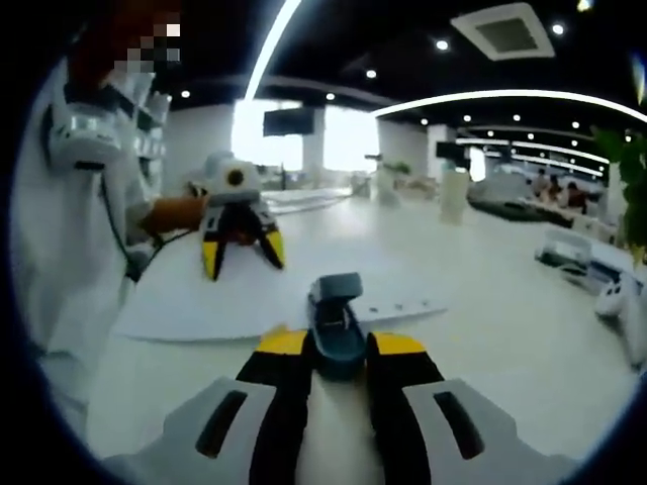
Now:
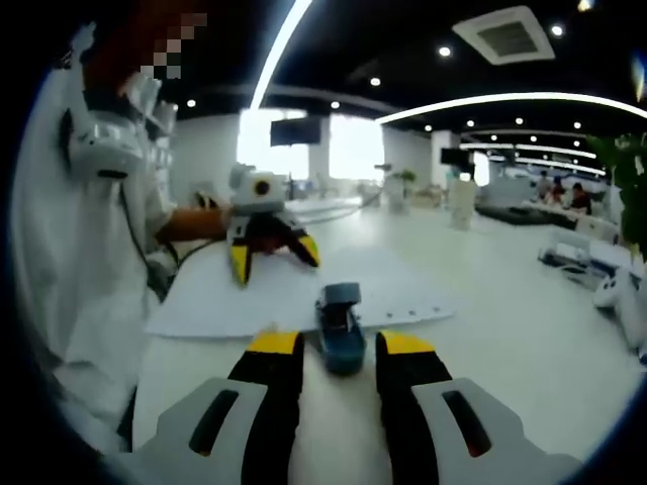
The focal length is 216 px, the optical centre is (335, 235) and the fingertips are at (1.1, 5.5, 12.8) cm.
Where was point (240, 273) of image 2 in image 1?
[209, 269]
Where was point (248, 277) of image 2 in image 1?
[217, 274]
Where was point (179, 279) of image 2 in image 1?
[147, 275]
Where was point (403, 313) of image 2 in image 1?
[390, 308]
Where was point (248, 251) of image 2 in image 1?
[218, 245]
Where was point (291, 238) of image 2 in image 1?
[261, 233]
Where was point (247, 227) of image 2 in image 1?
[220, 219]
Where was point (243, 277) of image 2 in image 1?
[212, 274]
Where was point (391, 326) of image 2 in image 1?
[378, 323]
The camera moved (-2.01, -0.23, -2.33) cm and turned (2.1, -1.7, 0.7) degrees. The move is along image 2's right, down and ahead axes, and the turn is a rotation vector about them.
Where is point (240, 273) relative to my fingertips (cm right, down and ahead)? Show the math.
Same point in image 1: (209, 269)
Lens distortion: too large to triangulate
Depth ≈ 22.9 cm
Right of the camera ≈ -11.0 cm
Down from the camera ≈ 4.4 cm
Offset = (right, down, depth) − fingertips = (-11.0, 4.4, 22.9) − (1.1, 5.5, 12.8) = (-12.1, -1.1, 10.1) cm
If I closed now, would that point be between the fingertips? no
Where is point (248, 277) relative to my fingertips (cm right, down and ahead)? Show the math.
Same point in image 1: (217, 274)
Lens distortion: too large to triangulate
Depth ≈ 23.9 cm
Right of the camera ≈ -10.4 cm
Down from the camera ≈ 5.0 cm
Offset = (right, down, depth) − fingertips = (-10.4, 5.0, 23.9) − (1.1, 5.5, 12.8) = (-11.5, -0.5, 11.1) cm
If I closed now, would that point be between the fingertips? no
